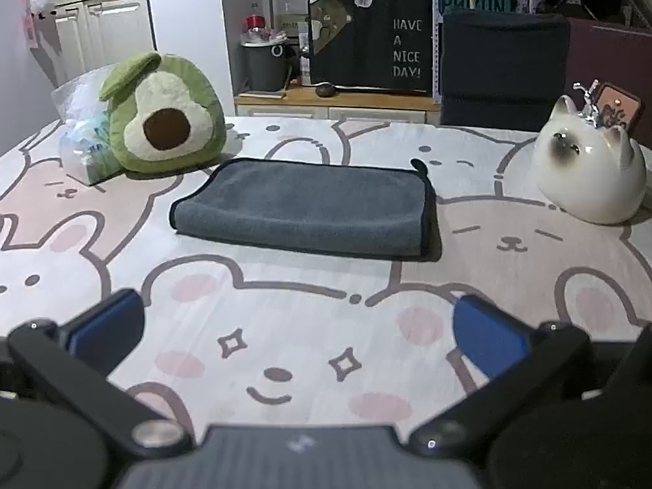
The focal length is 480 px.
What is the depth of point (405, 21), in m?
2.157
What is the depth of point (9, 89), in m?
1.157
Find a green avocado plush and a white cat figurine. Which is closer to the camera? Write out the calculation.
Green avocado plush: pixel (166, 116), depth: about 68.1 cm
White cat figurine: pixel (588, 168), depth: about 49.7 cm
Depths: 49.7 < 68.1
Answer: white cat figurine
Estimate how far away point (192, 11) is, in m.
2.322
